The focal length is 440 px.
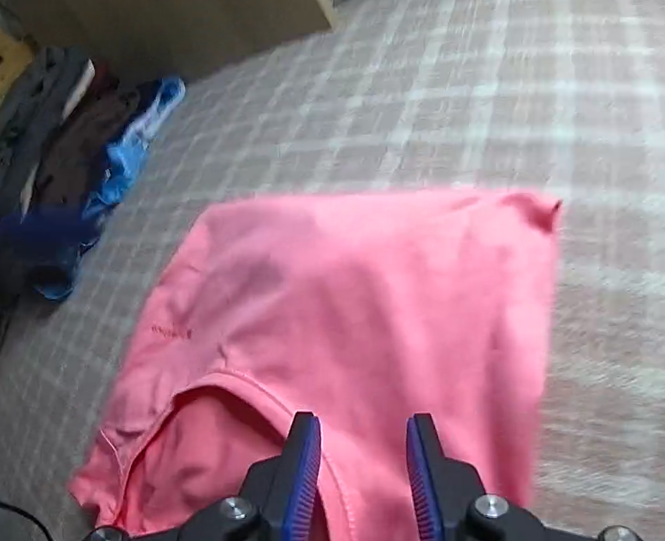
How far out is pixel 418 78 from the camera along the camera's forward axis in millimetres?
313

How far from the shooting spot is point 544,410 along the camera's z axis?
0.536 ft

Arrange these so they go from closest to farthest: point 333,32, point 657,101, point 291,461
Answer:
point 291,461
point 657,101
point 333,32

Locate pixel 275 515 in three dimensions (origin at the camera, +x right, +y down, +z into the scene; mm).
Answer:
(-12, 48, 76)

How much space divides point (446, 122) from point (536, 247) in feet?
0.391

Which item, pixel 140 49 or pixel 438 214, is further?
pixel 140 49

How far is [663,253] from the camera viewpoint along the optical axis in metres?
0.163

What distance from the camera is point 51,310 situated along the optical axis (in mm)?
483

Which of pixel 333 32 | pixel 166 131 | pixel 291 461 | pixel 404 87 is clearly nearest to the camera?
pixel 291 461

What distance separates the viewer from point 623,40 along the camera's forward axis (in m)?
0.230

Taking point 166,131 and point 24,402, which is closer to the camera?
point 24,402

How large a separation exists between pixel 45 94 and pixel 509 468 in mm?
590

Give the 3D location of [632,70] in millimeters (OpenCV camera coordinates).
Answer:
(196, -139, 216)

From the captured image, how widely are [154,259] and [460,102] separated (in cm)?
29.4

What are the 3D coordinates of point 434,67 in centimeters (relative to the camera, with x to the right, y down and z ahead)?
(7.8, -16.2, 31.0)

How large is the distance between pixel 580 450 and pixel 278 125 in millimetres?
345

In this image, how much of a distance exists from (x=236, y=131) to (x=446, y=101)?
22.2 centimetres

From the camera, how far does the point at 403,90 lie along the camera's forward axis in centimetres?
31.4

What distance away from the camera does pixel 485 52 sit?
29.0cm

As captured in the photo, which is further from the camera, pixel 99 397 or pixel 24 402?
pixel 24 402

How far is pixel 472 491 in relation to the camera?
8.0cm

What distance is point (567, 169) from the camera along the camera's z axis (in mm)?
211

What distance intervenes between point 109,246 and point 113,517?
33.2 centimetres
